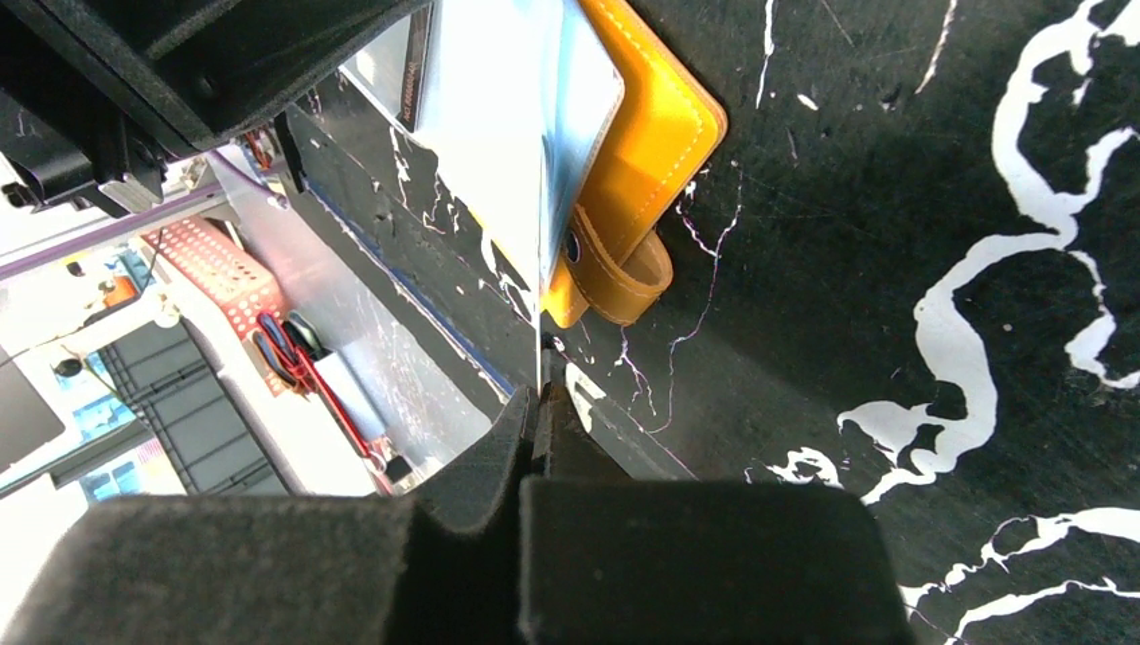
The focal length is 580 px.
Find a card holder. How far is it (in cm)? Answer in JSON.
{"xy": [671, 121], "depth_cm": 12.7}
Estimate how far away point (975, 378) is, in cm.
10.8
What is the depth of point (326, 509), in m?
0.033
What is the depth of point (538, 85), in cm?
14.5
